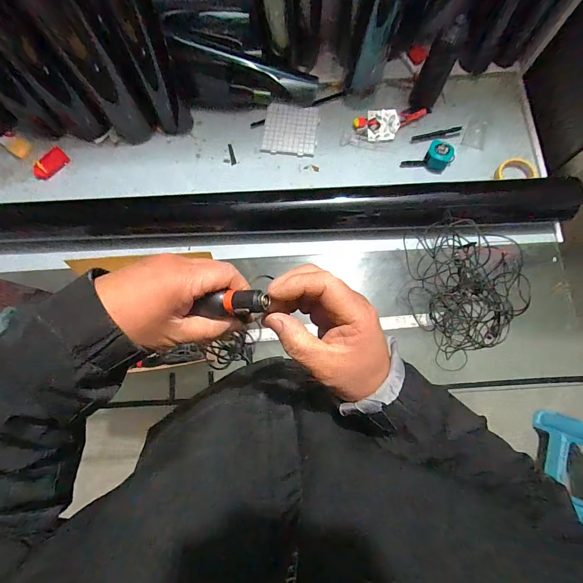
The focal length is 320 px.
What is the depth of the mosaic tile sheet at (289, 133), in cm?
88.2
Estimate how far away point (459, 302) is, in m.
0.692
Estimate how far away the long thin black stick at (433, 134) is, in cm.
88.0
